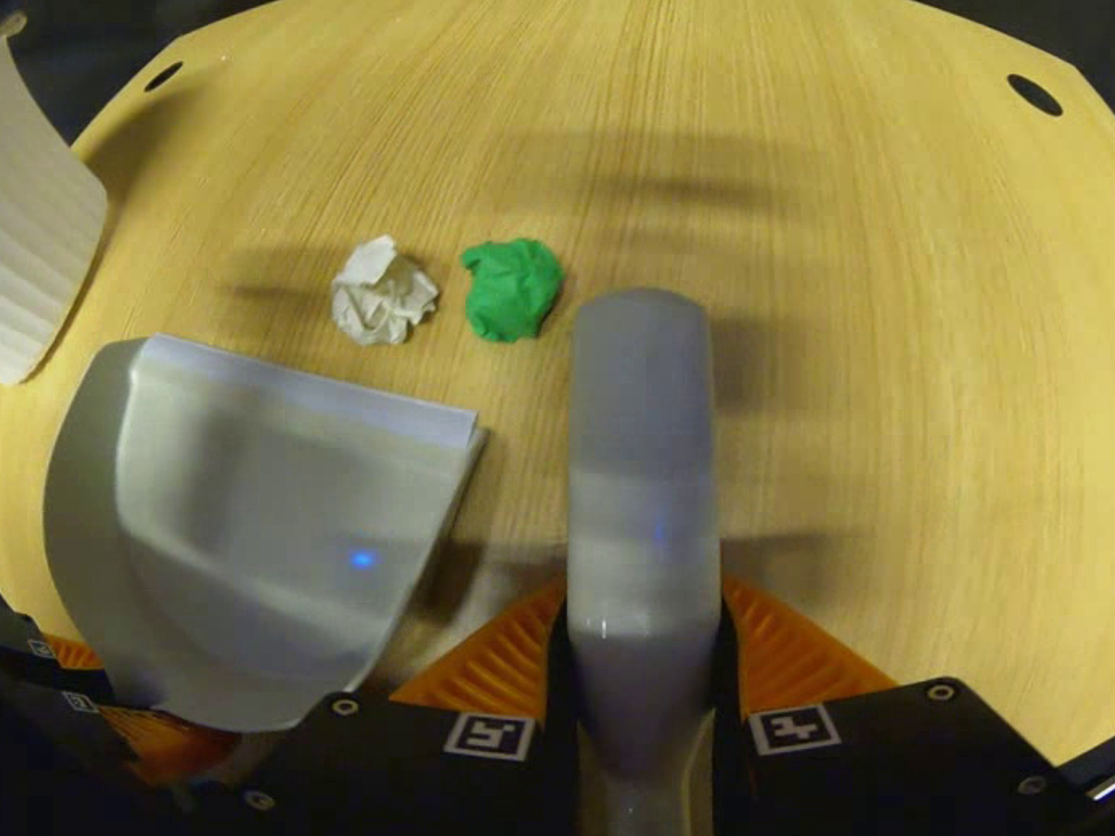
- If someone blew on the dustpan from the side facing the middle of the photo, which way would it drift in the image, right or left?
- left
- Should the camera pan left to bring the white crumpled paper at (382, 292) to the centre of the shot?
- yes
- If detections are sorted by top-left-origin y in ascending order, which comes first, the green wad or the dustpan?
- the green wad
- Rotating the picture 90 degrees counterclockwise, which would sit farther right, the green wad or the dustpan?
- the dustpan
